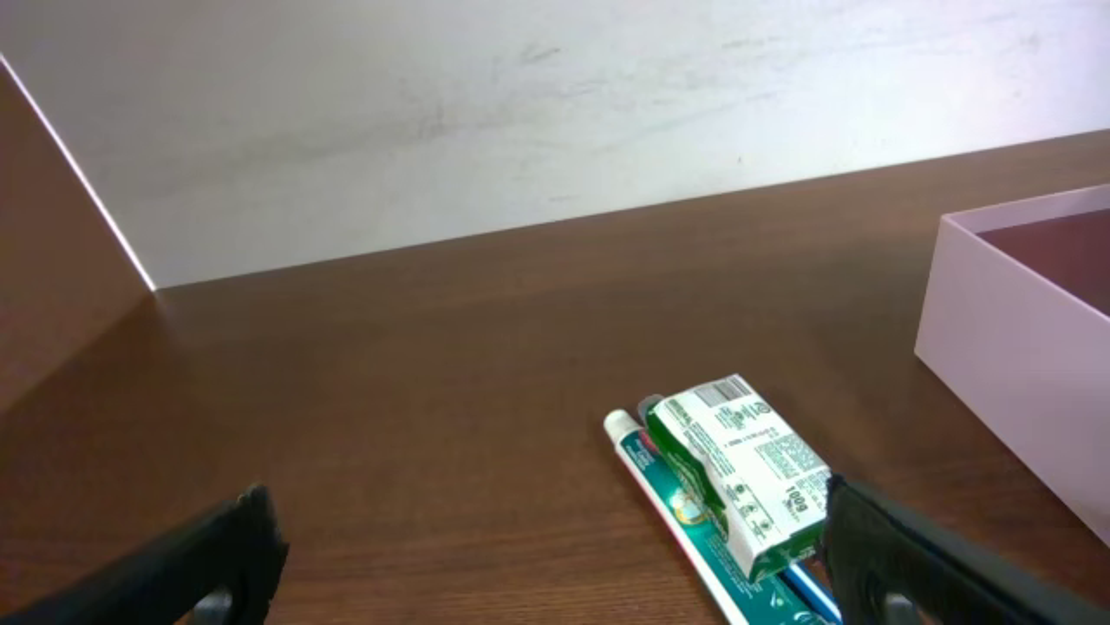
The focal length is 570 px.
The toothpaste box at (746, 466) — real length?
My estimate is 0.086 meters.
